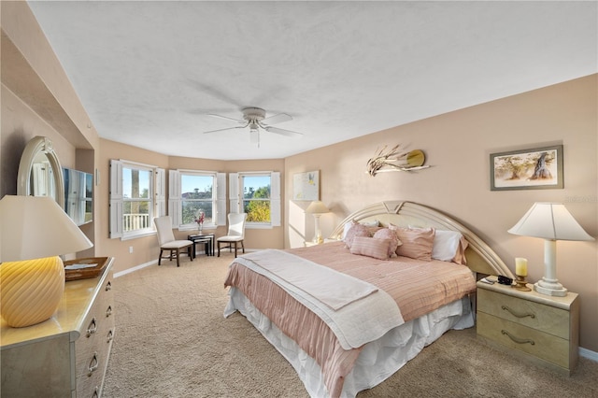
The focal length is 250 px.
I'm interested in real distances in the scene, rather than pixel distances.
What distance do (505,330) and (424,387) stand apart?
103 cm

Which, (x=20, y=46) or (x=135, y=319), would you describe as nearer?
(x=20, y=46)

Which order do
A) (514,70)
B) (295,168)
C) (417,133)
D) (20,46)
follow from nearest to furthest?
(20,46)
(514,70)
(417,133)
(295,168)

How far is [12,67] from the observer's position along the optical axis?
140cm

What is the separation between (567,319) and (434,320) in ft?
3.07

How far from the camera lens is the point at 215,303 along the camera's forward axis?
3344 mm

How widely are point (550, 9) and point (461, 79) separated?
83 centimetres

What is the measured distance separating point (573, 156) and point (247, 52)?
9.81ft

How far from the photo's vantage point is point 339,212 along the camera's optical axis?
15.6 ft

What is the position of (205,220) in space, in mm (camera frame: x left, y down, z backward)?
(2416, 541, -6332)

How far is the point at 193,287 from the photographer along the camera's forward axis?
3.92 m

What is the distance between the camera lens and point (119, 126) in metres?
3.56

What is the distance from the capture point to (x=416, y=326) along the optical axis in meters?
2.20

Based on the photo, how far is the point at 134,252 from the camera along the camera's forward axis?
16.0ft

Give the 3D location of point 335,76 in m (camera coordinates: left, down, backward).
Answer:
(-0.33, -1.08, -2.17)

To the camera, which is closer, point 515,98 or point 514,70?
point 514,70

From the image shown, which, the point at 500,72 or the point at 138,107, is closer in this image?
the point at 500,72

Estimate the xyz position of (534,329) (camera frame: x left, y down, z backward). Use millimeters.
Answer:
(-1992, 1100, -2078)

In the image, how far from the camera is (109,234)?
4.41 metres

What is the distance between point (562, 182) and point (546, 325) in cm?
129

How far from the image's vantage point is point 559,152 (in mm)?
2307

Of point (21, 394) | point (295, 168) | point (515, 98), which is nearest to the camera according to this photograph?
point (21, 394)

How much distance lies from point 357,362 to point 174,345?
176cm
